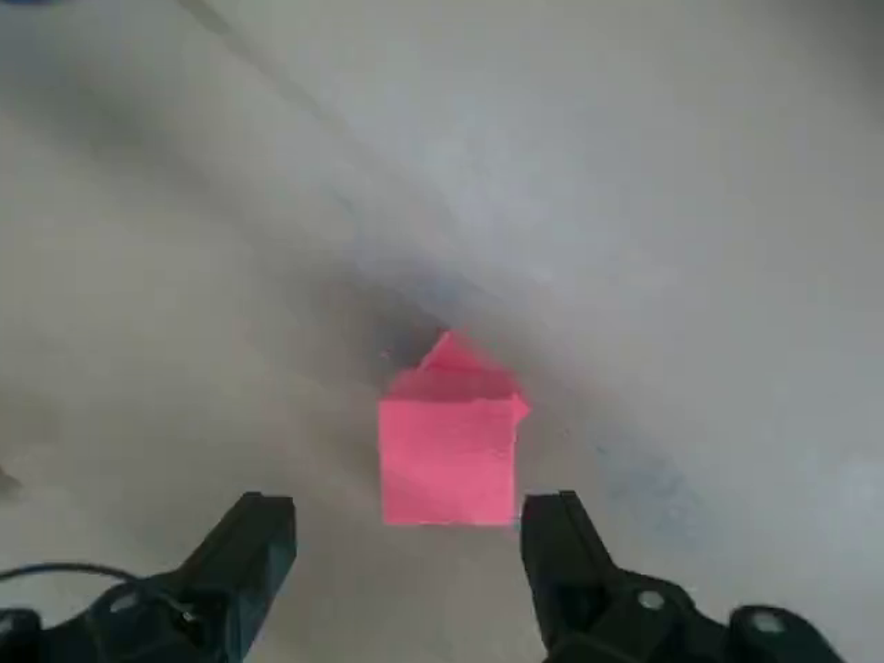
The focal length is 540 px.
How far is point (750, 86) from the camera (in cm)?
32.5
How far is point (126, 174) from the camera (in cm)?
34.7
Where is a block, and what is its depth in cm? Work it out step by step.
Location: (450, 448)
Edge pixels: (378, 427), (516, 429)
Size in pixels = sqrt((516 - 378)**2 + (429 - 427)**2) = 138 px
Real size ~ 6.2 cm
Distance from the camera = focal length * real size / size in pixels = 540 * 6.2 / 138 = 24.3 cm
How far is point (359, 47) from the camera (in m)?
0.330
